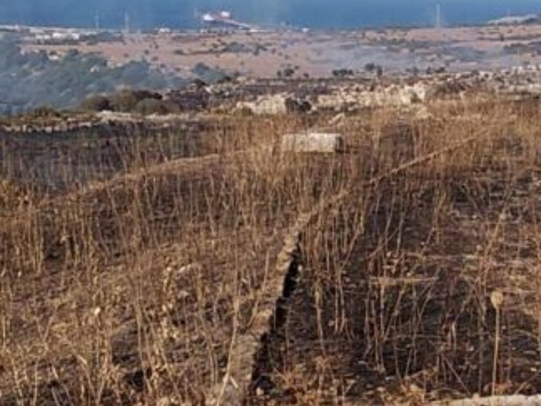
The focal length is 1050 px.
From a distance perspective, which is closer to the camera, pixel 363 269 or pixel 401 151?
pixel 363 269

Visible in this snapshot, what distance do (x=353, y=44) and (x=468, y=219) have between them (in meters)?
50.8

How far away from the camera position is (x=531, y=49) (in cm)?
5034

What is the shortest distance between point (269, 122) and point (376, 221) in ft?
23.3

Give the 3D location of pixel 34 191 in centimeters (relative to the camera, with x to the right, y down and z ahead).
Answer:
(-286, -15, 1330)

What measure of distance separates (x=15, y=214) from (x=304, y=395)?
5.97 metres

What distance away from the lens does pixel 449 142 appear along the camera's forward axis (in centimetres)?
1490

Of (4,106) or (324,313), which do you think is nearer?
(324,313)

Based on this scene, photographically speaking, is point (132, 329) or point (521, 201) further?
point (521, 201)

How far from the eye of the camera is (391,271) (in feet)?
28.2

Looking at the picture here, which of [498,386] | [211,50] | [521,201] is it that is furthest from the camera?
[211,50]

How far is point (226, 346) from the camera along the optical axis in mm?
6824

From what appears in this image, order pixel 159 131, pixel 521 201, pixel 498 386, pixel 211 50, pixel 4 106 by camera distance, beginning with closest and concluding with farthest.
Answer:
pixel 498 386, pixel 521 201, pixel 159 131, pixel 4 106, pixel 211 50

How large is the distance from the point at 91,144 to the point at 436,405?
14227 millimetres

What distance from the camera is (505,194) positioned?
38.8ft

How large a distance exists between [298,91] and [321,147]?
47.6 feet

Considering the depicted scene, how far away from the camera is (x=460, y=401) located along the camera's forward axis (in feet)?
18.7

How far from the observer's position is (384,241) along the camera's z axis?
9.28 meters

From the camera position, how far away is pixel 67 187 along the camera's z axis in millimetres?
13404

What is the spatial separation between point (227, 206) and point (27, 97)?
42.9 meters

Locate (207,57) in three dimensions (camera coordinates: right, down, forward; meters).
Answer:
(-3.28, -7.76, 56.92)

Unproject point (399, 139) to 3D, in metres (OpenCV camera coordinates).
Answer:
(2.00, -0.98, 16.18)

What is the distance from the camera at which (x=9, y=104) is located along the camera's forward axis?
48293mm
